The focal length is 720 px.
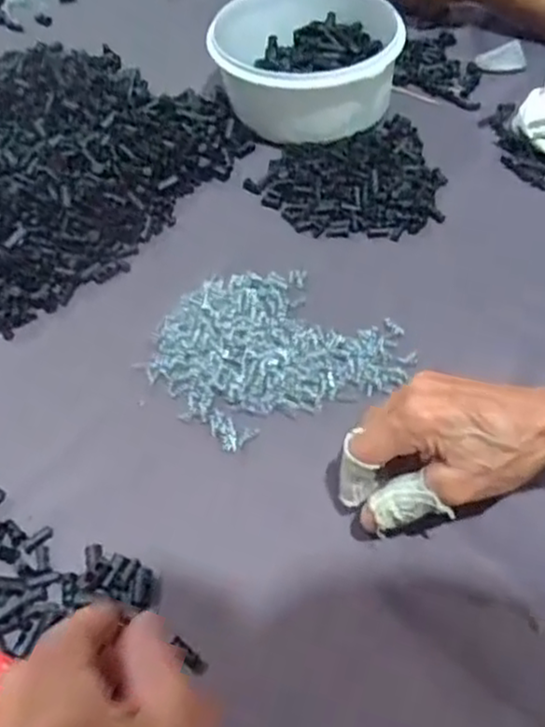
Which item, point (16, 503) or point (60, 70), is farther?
point (60, 70)

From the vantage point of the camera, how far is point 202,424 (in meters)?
0.459

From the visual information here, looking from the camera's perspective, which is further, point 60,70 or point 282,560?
point 60,70

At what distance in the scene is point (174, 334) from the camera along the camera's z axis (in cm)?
49.6

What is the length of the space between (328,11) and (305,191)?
205 millimetres

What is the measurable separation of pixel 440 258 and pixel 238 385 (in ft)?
0.619

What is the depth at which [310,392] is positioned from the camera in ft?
1.517

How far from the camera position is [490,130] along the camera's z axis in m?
0.601

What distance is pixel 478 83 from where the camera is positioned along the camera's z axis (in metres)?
0.651

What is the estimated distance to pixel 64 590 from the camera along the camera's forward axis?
406 mm

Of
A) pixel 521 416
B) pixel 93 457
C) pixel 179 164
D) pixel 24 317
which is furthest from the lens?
pixel 179 164

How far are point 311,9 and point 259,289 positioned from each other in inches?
12.37

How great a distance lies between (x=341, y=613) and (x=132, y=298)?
0.898ft

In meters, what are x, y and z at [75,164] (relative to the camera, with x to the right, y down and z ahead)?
(-0.152, -0.155, 0.570)

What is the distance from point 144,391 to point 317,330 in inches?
4.72

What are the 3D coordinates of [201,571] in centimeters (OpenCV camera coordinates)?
(-3.8, 11.2, 40.8)

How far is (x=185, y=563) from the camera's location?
412mm

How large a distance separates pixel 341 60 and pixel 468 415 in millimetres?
398

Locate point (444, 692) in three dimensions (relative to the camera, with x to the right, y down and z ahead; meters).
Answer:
(0.084, 0.159, 0.357)

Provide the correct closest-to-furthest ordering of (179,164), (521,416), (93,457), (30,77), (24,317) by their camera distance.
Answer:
1. (521,416)
2. (93,457)
3. (24,317)
4. (179,164)
5. (30,77)

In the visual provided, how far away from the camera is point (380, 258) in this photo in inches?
21.29

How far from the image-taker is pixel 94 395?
0.485 meters

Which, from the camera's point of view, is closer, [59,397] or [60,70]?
[59,397]
